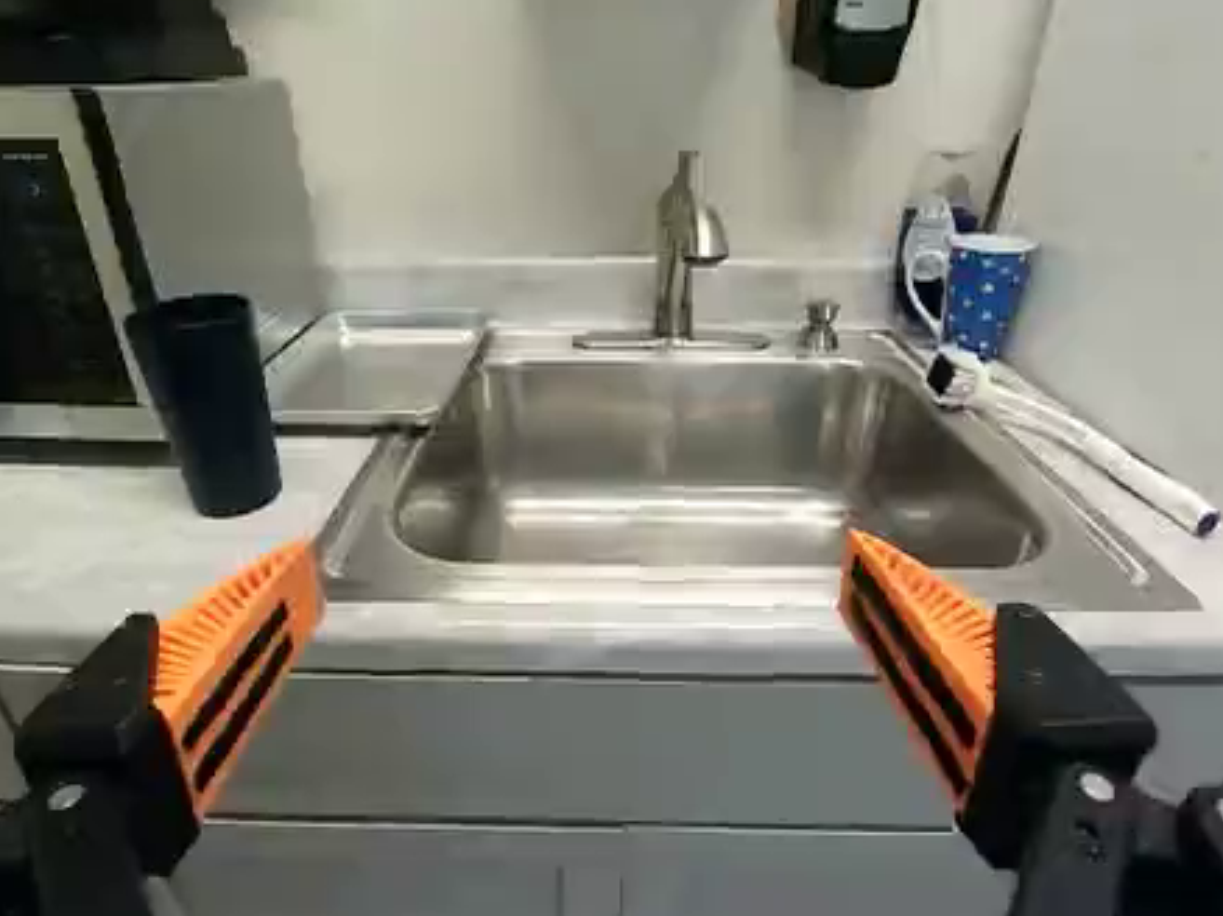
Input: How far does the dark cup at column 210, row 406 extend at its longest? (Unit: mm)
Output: About 174 mm
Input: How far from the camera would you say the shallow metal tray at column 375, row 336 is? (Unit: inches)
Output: About 34.0 in
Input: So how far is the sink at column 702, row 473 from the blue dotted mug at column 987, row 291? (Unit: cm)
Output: About 38.0 cm
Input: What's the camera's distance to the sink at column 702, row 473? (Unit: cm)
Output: About 82.8 cm
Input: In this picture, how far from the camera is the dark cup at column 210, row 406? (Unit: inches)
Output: About 18.7 in
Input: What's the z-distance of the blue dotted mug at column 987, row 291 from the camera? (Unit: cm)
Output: About 72.6 cm
